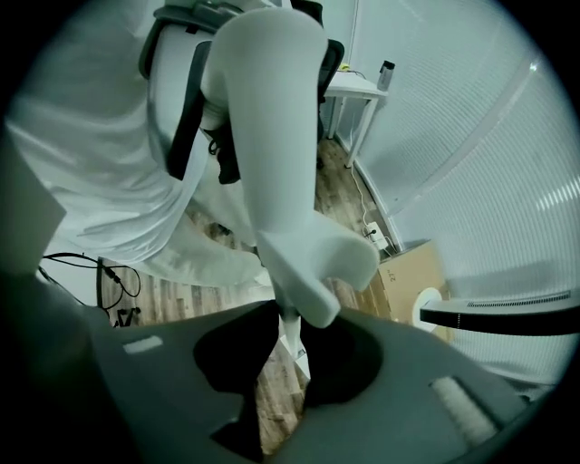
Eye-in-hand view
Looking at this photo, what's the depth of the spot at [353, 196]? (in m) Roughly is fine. Roughly 1.14 m.
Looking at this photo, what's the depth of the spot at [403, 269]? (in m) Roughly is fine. Roughly 0.56 m.
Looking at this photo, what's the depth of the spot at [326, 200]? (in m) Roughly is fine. Roughly 1.14 m.
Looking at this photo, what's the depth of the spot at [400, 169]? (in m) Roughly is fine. Roughly 0.75 m.
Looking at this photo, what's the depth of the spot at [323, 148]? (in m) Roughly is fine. Roughly 1.35 m.
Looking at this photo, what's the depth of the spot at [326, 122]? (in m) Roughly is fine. Roughly 1.29 m.
